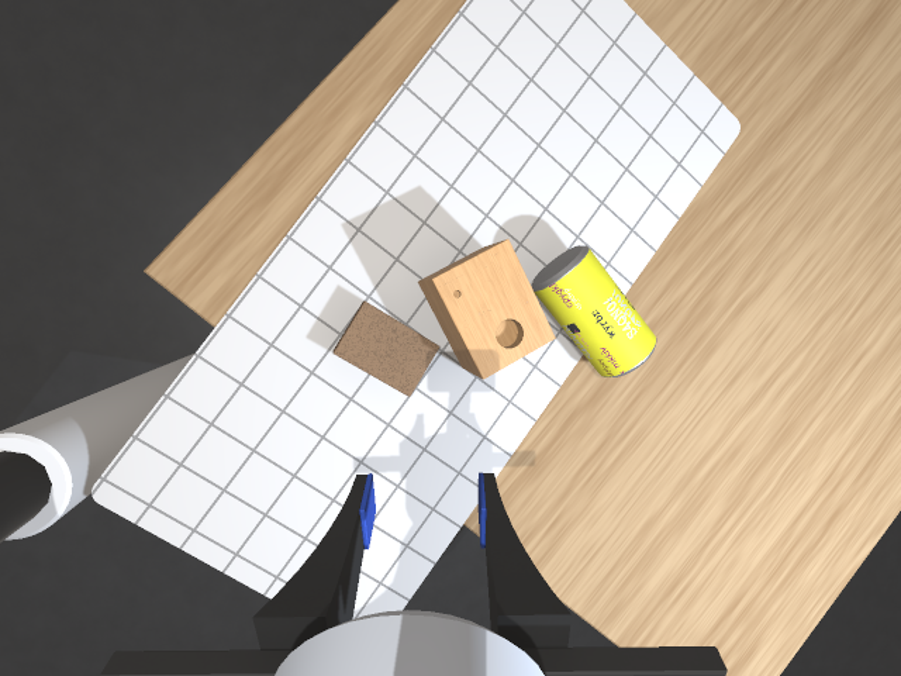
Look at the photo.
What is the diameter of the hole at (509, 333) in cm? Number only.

2.6

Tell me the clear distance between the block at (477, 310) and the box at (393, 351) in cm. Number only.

1.3

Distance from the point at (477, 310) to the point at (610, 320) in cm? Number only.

13.1

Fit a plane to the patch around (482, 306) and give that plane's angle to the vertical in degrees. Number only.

90

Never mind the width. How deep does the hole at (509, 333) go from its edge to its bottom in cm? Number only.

1.5

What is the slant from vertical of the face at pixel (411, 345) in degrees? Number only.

90

